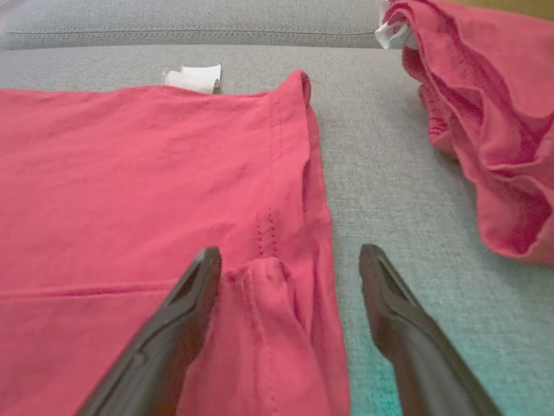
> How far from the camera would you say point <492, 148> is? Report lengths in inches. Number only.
4.6
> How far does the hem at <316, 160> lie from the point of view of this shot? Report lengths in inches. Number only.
5.8
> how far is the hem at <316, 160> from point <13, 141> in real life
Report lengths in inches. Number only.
5.4
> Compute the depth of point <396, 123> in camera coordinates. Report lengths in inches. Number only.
7.1
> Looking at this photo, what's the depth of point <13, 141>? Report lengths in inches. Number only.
6.2
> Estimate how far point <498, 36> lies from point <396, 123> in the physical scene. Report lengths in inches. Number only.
2.3
